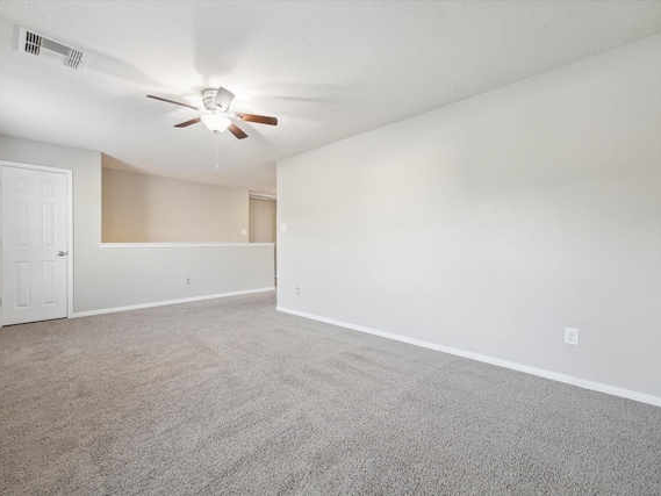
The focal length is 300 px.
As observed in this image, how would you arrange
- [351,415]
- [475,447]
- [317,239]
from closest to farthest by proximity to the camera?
1. [475,447]
2. [351,415]
3. [317,239]

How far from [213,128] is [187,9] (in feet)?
3.65

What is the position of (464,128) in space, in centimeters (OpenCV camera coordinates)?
(130, -117, 291)

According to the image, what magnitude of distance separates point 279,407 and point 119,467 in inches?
34.8

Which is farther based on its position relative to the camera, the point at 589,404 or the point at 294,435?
the point at 589,404

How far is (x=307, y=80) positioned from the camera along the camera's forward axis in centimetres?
257

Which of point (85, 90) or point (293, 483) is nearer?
point (293, 483)

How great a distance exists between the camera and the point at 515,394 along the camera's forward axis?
2.20 metres

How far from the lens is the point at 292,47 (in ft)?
6.99

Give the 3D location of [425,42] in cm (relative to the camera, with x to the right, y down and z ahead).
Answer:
(67, -144, 210)

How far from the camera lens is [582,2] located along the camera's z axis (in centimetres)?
176

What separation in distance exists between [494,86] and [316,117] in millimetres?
1746

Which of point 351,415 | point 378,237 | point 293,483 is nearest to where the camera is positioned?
point 293,483

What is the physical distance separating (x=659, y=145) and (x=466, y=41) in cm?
149

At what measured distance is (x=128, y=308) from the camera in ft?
16.3

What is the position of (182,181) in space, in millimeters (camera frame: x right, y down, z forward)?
(-3293, -1477, 6648)

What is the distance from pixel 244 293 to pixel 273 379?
14.3ft

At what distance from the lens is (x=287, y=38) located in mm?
2046

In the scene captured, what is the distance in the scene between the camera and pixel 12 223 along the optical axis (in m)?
3.92

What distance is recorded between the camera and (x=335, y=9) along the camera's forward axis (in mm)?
1811

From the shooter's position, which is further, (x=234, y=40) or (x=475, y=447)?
(x=234, y=40)

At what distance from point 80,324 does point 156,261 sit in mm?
1541

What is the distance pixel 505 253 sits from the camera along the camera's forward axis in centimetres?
267
